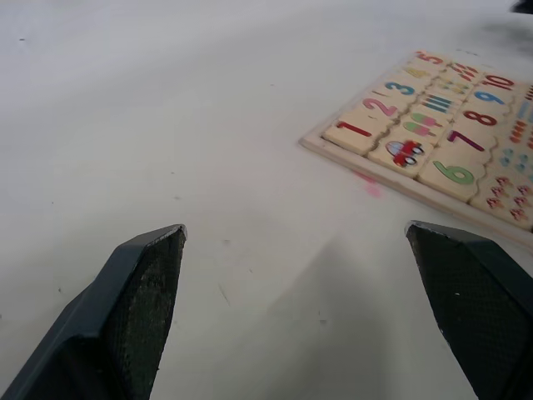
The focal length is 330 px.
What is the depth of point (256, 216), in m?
0.147
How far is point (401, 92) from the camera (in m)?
0.241
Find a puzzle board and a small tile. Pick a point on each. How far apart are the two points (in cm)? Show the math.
Puzzle board: at (441, 131), depth ≈ 20.5 cm
Small tile: at (450, 172), depth ≈ 17.5 cm
Offset across the image ≈ 3.1 cm
Depth offset = 20.5 - 17.5 = 3.0 cm
Distance = √(offset across the image² + depth offset²) = √(3.1² + 3.0²) = 4.3 cm
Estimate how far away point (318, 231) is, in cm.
14.4
